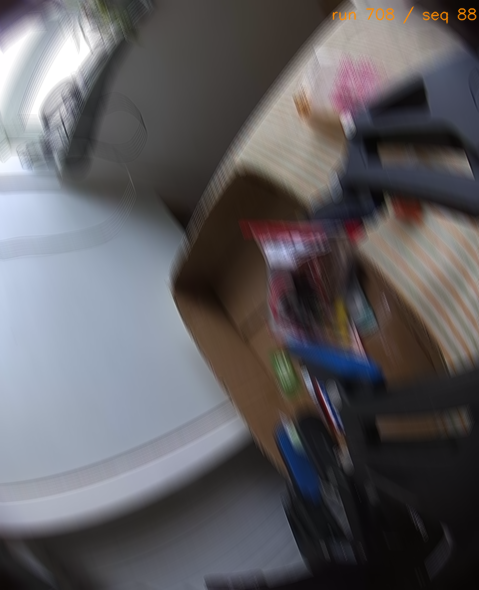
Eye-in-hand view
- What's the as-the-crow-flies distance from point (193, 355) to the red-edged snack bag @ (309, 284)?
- 0.247 metres
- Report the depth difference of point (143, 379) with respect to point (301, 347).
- 0.136 metres
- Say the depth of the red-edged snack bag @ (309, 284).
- 0.088 metres
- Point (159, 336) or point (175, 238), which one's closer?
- point (159, 336)
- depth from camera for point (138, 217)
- 0.486 metres
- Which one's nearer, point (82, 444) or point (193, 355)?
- point (82, 444)
